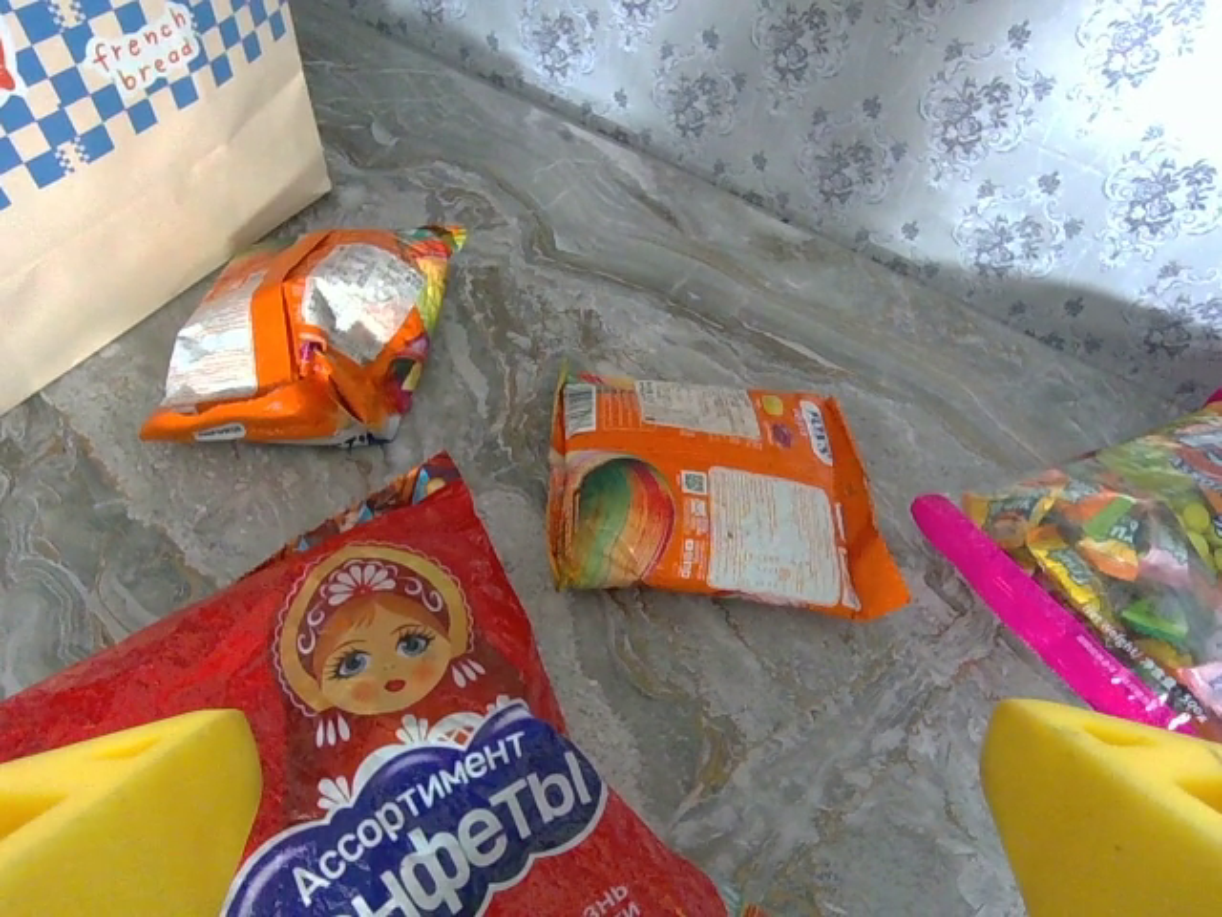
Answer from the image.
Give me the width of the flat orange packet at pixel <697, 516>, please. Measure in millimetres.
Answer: 156 mm
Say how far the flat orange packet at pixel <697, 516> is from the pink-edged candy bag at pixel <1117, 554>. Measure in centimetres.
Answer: 19.4 cm
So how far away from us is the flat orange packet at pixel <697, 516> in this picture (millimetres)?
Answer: 325 mm
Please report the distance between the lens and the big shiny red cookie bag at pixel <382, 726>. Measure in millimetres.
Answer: 237 mm
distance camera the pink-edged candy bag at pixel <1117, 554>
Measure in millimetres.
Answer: 336 mm
